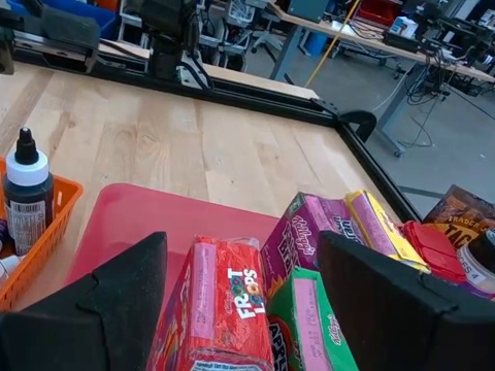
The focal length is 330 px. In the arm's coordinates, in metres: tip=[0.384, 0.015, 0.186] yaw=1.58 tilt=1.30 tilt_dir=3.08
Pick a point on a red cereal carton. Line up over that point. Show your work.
Red cereal carton: pixel (212, 333)
Spot straight below the gripper: (195, 346)
Error right in the picture ≈ 0.007 m
Error up in the picture ≈ 0.007 m
Picture right, in the arm's axes = (cos(yaw), sin(yaw)) = (cos(1.58), sin(1.58)) = (-0.009, 1.000)
Picture up, in the arm's axes = (-sin(yaw), cos(yaw)) = (-1.000, -0.009)
Move = error right × picture right + error up × picture up = 0.007 × (-0.009, 1.000) + 0.007 × (-1.000, -0.009) = (-0.007, 0.007) m
New position = tip + move = (0.384, 0.015) + (-0.007, 0.007) = (0.377, 0.022) m
Length of the move = √((-0.007)² + 0.007²) = 0.010 m
Already lined up (within 0.02 m)? 0.010 < 0.02, so yes
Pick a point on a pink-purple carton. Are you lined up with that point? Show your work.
Pink-purple carton: pixel (316, 214)
Spot straight below the gripper: (195, 346)
Error right in the picture ≈ 0.084 m
Error up in the picture ≈ 0.107 m
Picture right, in the arm's axes = (cos(yaw), sin(yaw)) = (cos(1.58), sin(1.58)) = (-0.009, 1.000)
Picture up, in the arm's axes = (-sin(yaw), cos(yaw)) = (-1.000, -0.009)
Move = error right × picture right + error up × picture up = 0.084 × (-0.009, 1.000) + 0.107 × (-1.000, -0.009) = (-0.108, 0.083) m
New position = tip + move = (0.384, 0.015) + (-0.108, 0.083) = (0.276, 0.098) m
Length of the move = √((-0.108)² + 0.083²) = 0.136 m
Lined up (within 0.02 m)? 0.136 ≥ 0.02, so no
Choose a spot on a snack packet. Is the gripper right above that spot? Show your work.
Snack packet: pixel (308, 343)
Spot straight below the gripper: (195, 346)
Error right in the picture ≈ 0.058 m
Error up in the picture ≈ 0.010 m
Picture right, in the arm's axes = (cos(yaw), sin(yaw)) = (cos(1.58), sin(1.58)) = (-0.009, 1.000)
Picture up, in the arm's axes = (-sin(yaw), cos(yaw)) = (-1.000, -0.009)
Move = error right × picture right + error up × picture up = 0.058 × (-0.009, 1.000) + 0.010 × (-1.000, -0.009) = (-0.011, 0.058) m
New position = tip + move = (0.384, 0.015) + (-0.011, 0.058) = (0.373, 0.073) m
Length of the move = √((-0.011)² + 0.058²) = 0.059 m
Lined up (within 0.02 m)? 0.059 ≥ 0.02, so no
